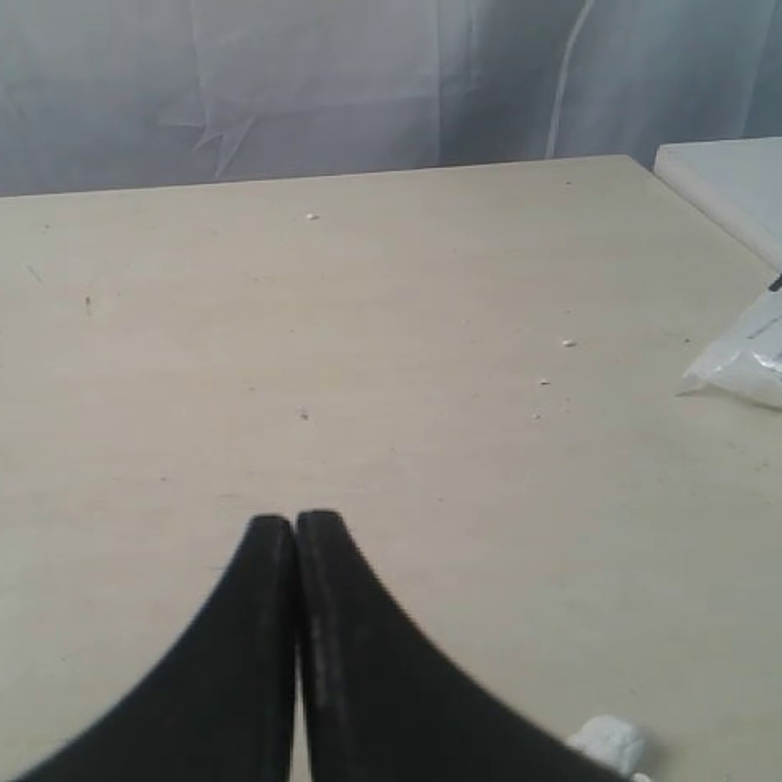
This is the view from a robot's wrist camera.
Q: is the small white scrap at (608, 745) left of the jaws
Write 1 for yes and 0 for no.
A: 0
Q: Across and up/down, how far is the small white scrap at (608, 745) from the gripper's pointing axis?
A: 10.1 cm right and 13.0 cm down
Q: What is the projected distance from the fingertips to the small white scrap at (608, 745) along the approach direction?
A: Roughly 9.5 cm
